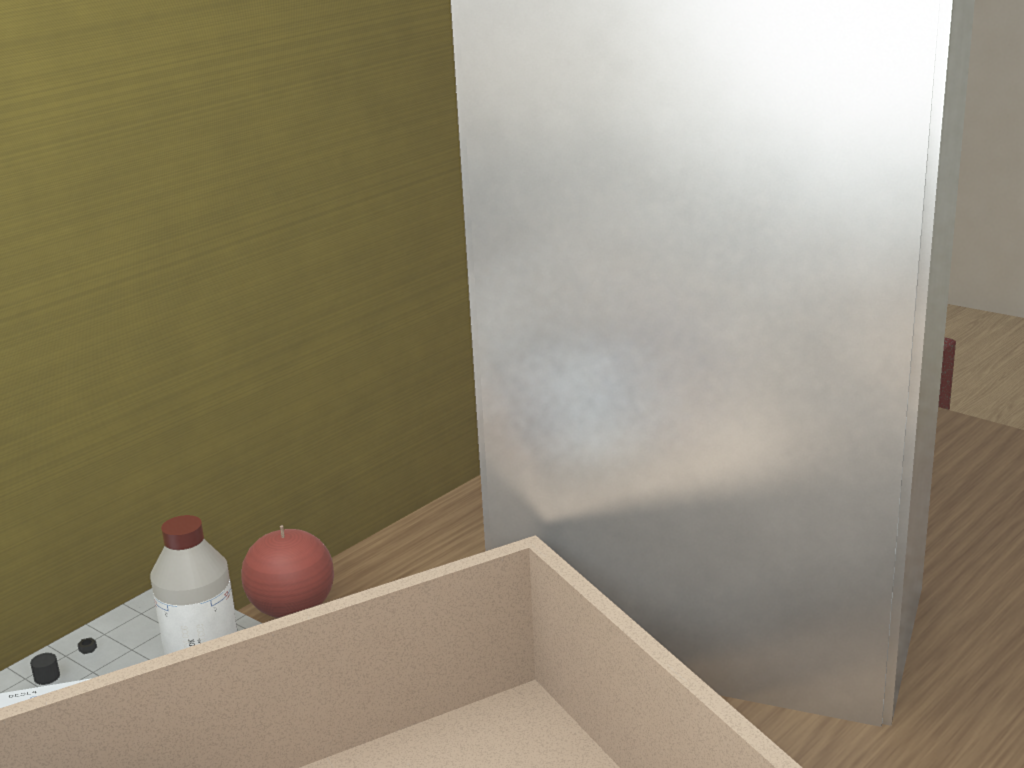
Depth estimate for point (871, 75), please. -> From the viewpoint of this photo, point (871, 75) is 80.7cm away.
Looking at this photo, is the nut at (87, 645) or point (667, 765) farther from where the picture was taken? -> Of the nut at (87, 645) and point (667, 765), the one farther from the camera is the nut at (87, 645).
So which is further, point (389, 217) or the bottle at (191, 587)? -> Of point (389, 217) and the bottle at (191, 587), the one with the larger depth is point (389, 217).
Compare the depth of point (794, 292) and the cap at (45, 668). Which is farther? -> Between the cap at (45, 668) and point (794, 292), the one that lies farther from the camera is the cap at (45, 668).
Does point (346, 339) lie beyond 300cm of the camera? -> no
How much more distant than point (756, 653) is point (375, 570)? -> Taking point (756, 653) as the reference, point (375, 570) is farther away by 21.0cm.
